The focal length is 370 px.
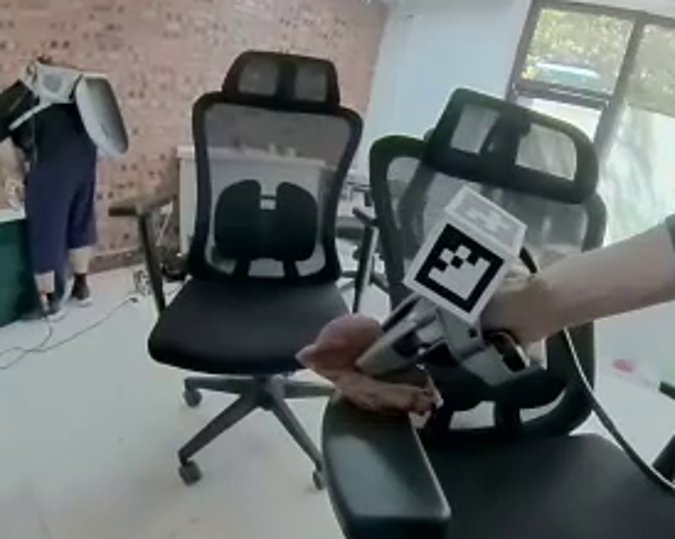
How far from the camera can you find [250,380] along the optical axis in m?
1.238

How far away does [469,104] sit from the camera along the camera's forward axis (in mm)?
678

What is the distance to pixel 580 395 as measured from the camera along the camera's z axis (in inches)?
24.63

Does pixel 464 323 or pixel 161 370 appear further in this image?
pixel 161 370

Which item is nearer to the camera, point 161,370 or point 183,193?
point 161,370

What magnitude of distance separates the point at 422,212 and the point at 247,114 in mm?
818

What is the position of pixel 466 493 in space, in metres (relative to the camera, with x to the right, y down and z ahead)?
(0.171, 0.327, 0.462)

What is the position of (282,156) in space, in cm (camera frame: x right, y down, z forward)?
(-18.0, -35.3, 128.3)

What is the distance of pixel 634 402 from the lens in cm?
144.6

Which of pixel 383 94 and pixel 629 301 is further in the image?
pixel 383 94

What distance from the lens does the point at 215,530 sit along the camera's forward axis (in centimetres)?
86.5

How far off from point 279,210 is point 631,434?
1.704 meters

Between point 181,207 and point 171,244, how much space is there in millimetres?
281

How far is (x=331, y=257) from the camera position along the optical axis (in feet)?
4.410

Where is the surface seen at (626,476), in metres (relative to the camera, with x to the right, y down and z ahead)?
(0.478, 0.341, 0.435)

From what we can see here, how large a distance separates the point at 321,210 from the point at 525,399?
0.899m

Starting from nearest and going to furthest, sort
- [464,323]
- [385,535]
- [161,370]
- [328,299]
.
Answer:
[385,535]
[464,323]
[328,299]
[161,370]

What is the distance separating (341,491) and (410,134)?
12.686ft

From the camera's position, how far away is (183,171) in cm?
303.9

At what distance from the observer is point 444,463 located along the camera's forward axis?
1.780 ft

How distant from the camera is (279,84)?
126.3 centimetres

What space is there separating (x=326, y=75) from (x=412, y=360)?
1.138 m

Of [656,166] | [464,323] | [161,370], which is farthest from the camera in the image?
[656,166]
